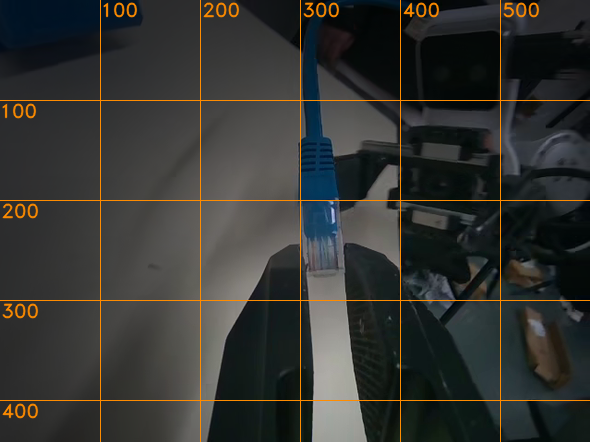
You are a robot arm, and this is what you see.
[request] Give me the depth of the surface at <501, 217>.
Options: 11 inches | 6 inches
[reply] 6 inches
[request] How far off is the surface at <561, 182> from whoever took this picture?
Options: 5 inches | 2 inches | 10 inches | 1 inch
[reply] 10 inches
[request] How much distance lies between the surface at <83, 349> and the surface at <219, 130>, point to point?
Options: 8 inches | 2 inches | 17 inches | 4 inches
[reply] 8 inches
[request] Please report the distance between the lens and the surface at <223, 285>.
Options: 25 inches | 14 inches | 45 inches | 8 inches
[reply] 8 inches
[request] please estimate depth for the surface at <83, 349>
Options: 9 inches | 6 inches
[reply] 6 inches
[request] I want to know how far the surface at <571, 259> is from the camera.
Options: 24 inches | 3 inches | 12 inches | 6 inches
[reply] 12 inches
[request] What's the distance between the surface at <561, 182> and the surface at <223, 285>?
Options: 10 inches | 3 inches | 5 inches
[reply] 10 inches
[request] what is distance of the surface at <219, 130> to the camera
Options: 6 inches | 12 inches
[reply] 12 inches
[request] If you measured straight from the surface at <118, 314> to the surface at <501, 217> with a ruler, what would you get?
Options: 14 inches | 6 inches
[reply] 6 inches
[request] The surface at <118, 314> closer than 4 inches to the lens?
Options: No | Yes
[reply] No
